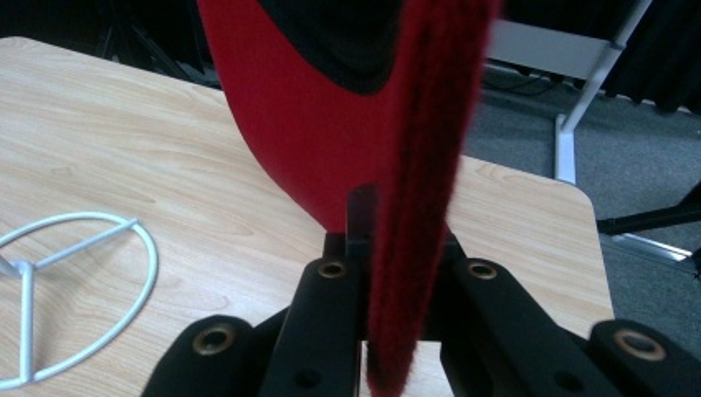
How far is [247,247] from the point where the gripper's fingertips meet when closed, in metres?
0.209

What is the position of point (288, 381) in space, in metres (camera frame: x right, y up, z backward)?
(-0.008, -0.025, -0.049)

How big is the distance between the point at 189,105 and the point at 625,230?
1.222m

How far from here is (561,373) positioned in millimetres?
50

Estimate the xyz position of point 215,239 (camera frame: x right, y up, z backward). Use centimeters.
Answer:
(-11.2, -3.4, -30.0)

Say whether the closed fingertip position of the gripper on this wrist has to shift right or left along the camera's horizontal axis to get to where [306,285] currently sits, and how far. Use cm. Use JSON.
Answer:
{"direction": "left", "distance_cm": 1.7}

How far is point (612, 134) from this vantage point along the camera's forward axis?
5.050 feet

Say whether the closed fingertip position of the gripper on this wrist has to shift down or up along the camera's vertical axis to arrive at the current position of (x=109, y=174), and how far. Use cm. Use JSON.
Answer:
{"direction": "up", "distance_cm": 2.9}

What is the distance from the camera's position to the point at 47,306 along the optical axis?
9.76 inches

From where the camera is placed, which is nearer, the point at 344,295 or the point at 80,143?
the point at 344,295

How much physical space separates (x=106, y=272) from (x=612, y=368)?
31.3 cm

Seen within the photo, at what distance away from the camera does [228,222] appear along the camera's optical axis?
313mm

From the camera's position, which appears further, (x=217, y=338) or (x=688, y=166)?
(x=688, y=166)

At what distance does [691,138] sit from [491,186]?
5.980ft

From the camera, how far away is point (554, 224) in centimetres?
33.9

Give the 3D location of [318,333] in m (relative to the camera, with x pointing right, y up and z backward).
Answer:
(-0.005, -0.022, -0.059)

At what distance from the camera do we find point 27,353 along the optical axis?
21.7 cm

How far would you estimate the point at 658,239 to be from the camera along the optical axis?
111.4 centimetres

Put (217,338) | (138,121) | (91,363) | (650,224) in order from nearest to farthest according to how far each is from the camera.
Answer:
(217,338) < (91,363) < (138,121) < (650,224)

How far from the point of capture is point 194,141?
0.389 metres

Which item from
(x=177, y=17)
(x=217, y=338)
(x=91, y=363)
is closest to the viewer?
(x=217, y=338)

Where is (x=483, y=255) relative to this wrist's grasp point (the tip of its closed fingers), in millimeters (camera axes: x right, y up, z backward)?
(105, -43, -194)

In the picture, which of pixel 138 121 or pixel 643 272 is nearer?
pixel 138 121

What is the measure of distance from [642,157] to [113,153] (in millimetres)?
1786

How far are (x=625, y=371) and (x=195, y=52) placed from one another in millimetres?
1712

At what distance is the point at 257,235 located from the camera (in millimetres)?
306

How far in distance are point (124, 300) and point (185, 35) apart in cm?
147.8
